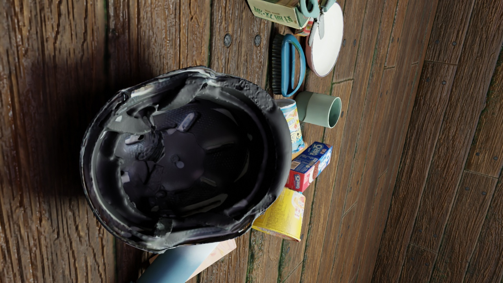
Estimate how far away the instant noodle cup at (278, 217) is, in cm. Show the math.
Edges: (251, 226), (300, 240)
True size across the line of sight ≈ 12.7 cm
Size in the image = √((300 − 251)² + (240 − 226)²) = 51 px
Focal length ≈ 360 px
Distance = focal length × true size ÷ size in the image = 360 × 12.7 ÷ 51 = 89.6 cm
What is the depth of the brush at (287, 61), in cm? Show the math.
Edges: (288, 33), (288, 97)
True size across the line of sight ≈ 14.1 cm
Size in the image = 97 − 33 = 64 px
Distance = focal length × true size ÷ size in the image = 360 × 14.1 ÷ 64 = 79.3 cm
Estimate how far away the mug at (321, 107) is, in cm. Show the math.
Edges: (294, 99), (341, 109)
True size across the line of sight ≈ 12.7 cm
Size in the image = √((341 − 294)² + (109 − 99)²) = 48 px
Distance = focal length × true size ÷ size in the image = 360 × 12.7 ÷ 48 = 95.2 cm
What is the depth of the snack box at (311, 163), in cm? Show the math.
Edges: (327, 144), (286, 187)
True size across the line of sight ≈ 15.6 cm
Size in the image = √((327 − 286)² + (187 − 144)²) = 59 px
Distance = focal length × true size ÷ size in the image = 360 × 15.6 ÷ 59 = 95.2 cm
